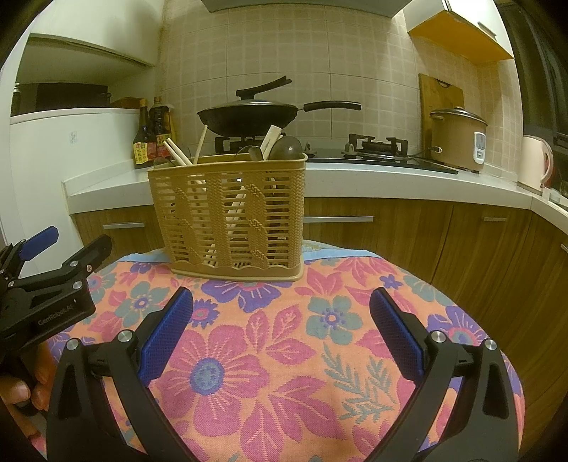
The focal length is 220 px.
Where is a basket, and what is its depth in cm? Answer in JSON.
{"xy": [227, 217], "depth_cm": 23.0}
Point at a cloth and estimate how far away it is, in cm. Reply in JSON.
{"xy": [284, 355], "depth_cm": 17.0}
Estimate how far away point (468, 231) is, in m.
0.422
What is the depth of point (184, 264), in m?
0.268
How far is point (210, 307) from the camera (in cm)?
22.2
